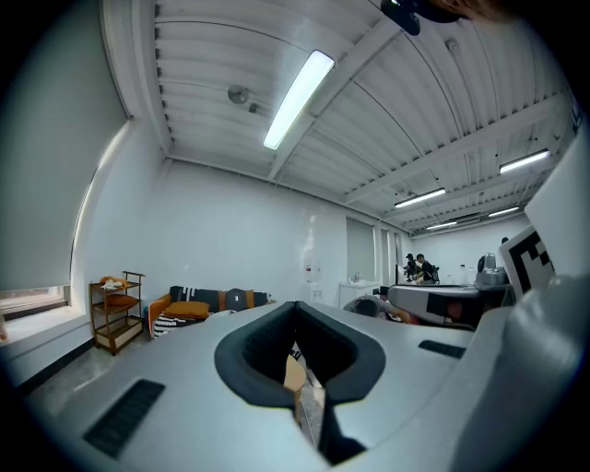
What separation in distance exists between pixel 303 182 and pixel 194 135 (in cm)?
269.7

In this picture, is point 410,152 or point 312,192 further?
point 312,192

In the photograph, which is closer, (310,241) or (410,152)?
(410,152)

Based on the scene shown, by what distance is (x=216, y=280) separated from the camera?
241.3 cm

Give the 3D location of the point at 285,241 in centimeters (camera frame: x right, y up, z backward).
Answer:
(-29.4, -22.6, -326.1)

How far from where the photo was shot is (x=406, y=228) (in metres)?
5.649

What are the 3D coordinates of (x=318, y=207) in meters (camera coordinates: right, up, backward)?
(0.594, 0.707, -3.945)

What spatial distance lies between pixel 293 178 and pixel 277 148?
39.50 inches

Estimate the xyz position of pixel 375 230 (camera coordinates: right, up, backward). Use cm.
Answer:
(316.9, 9.7, -526.1)

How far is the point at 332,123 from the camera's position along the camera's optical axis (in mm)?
1879

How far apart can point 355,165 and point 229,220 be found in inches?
117.91

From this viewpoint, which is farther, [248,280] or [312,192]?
[312,192]

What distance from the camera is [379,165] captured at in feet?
8.826

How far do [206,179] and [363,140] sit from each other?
10.757 feet

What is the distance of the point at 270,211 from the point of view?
323.2 centimetres

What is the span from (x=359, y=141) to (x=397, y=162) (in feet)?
3.634

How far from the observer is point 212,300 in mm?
2139

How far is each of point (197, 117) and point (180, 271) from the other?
2.767 meters

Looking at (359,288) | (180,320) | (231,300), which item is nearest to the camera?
(180,320)

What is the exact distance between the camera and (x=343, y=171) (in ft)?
10.085

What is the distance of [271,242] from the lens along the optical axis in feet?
10.192

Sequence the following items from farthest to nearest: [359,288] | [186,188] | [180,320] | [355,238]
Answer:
[355,238], [359,288], [186,188], [180,320]

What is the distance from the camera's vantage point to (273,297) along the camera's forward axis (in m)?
2.873
